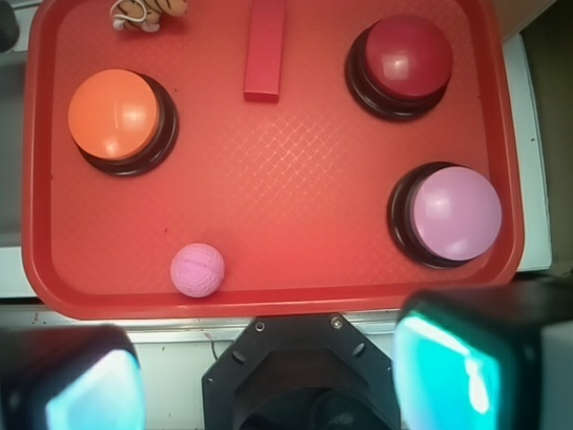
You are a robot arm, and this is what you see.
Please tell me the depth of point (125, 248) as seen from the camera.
Its depth is about 27.4 centimetres.
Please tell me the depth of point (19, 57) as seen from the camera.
Its depth is about 28.9 centimetres.
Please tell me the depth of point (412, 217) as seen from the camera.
Its depth is about 25.9 centimetres.
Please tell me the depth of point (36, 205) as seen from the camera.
Its depth is about 26.0 centimetres.
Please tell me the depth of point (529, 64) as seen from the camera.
Its depth is about 31.5 centimetres.
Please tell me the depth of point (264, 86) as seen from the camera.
Its depth is about 28.0 centimetres.
